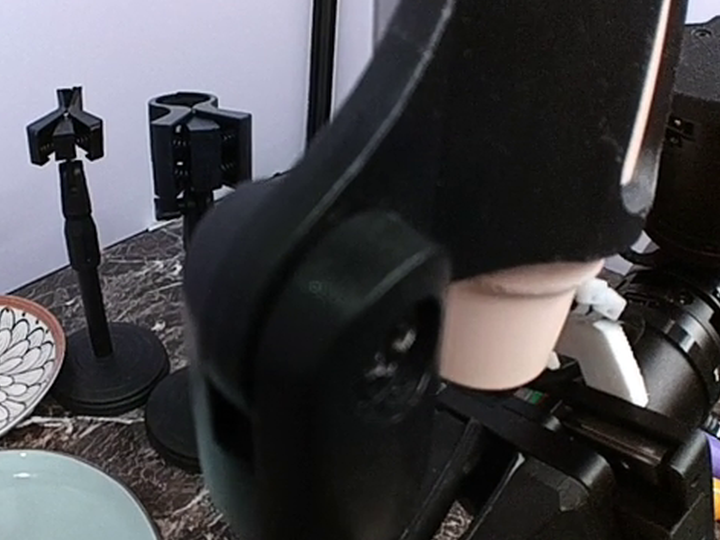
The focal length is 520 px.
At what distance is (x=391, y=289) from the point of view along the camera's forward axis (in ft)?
0.140

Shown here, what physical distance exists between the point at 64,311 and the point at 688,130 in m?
0.526

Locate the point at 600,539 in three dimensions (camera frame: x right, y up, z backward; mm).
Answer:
(67, -73, -120)

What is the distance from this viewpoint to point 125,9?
0.517 meters

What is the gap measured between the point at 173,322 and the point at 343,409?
0.472 meters

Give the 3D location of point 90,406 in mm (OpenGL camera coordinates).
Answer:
(-207, -108, -360)

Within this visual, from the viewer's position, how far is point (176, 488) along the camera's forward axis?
322 mm

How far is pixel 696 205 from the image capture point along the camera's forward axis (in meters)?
0.131

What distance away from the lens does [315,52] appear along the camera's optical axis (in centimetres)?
83.8

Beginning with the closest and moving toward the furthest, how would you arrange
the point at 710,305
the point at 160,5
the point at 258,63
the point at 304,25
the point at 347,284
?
the point at 347,284
the point at 710,305
the point at 160,5
the point at 258,63
the point at 304,25

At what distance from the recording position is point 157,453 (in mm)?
343

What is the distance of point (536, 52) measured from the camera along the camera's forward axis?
47 millimetres

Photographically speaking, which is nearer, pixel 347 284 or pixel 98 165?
pixel 347 284

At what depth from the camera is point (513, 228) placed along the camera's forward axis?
0.055 meters

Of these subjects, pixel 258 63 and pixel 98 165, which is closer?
pixel 98 165

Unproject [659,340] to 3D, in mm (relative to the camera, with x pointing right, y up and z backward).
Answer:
(95, -22, -147)

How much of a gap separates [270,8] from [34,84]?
0.393 meters

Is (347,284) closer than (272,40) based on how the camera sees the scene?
Yes

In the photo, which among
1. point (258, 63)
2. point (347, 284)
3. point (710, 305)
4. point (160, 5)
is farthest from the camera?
point (258, 63)

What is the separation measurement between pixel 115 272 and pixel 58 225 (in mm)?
97

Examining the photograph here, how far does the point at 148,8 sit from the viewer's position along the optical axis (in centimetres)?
54.2

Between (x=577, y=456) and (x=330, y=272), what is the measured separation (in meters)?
0.108

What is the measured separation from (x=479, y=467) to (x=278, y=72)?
75.8 cm
